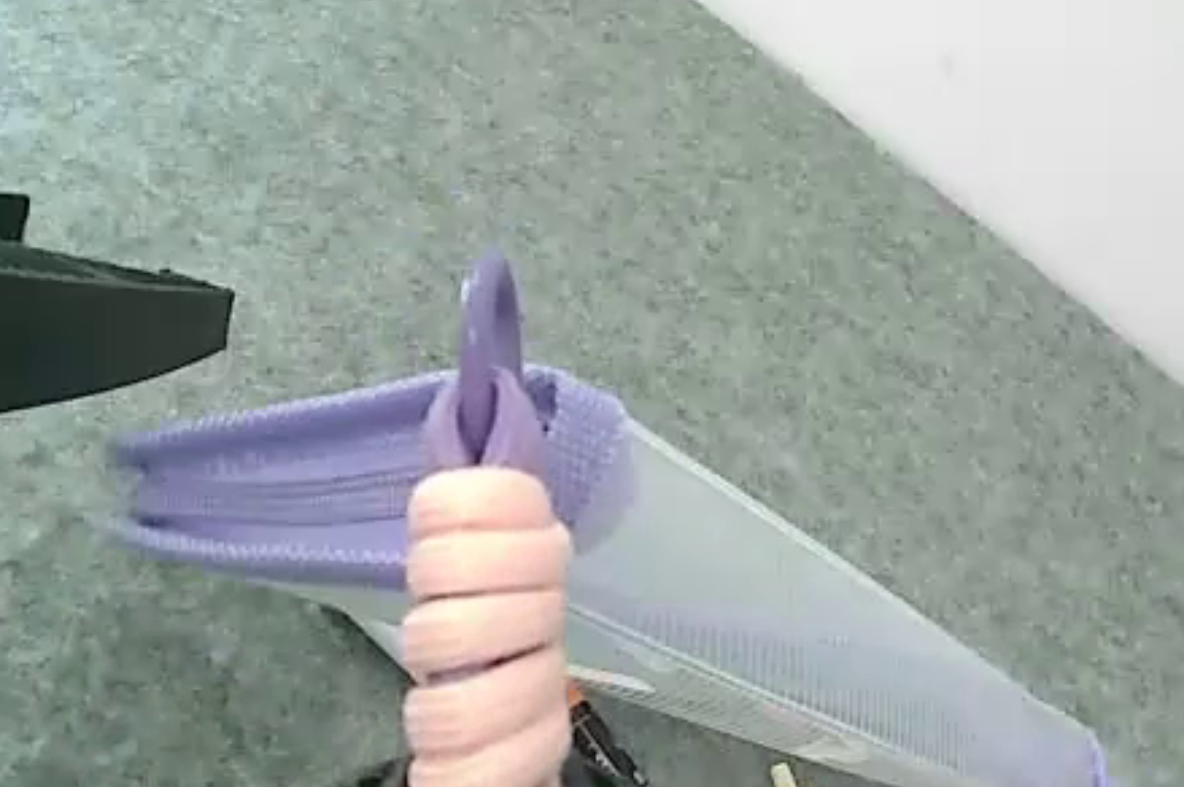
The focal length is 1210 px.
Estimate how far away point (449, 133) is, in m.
0.430
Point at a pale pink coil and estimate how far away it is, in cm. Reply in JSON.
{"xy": [489, 548], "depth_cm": 12.2}
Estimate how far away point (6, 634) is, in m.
0.310
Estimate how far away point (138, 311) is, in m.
0.190
